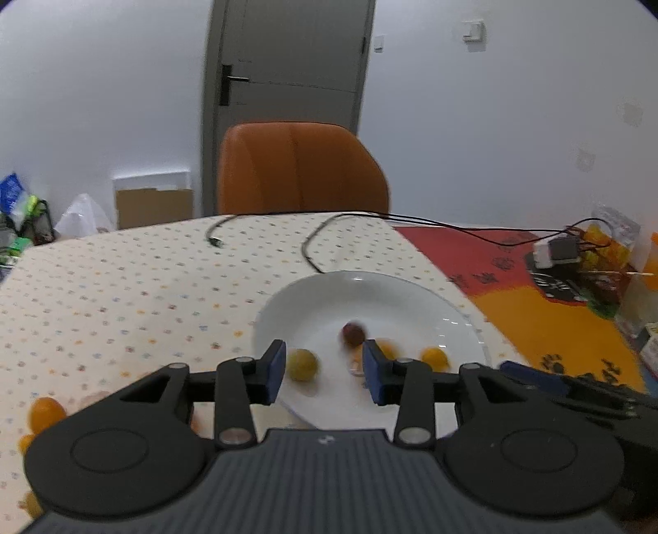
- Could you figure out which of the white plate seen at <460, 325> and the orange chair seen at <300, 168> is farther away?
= orange chair
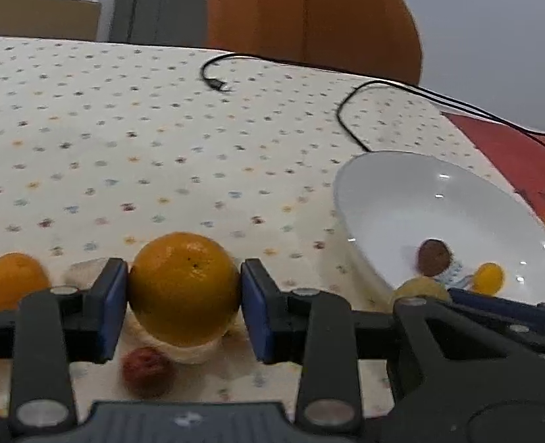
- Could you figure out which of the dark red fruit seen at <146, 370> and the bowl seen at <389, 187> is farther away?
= bowl
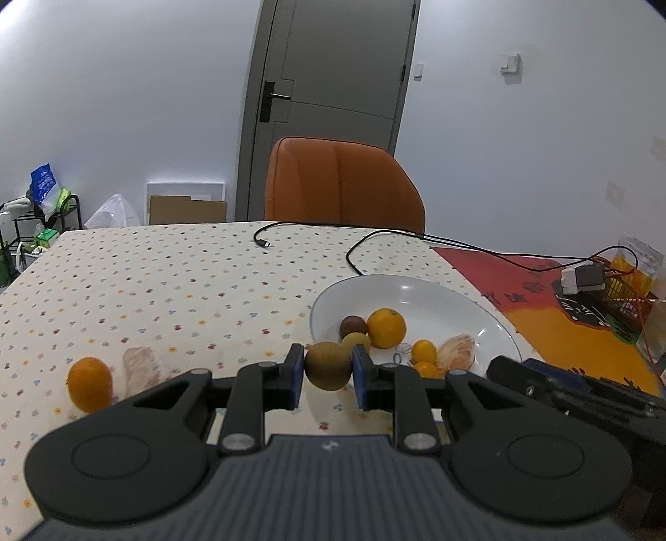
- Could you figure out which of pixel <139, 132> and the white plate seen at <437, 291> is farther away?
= pixel <139, 132>
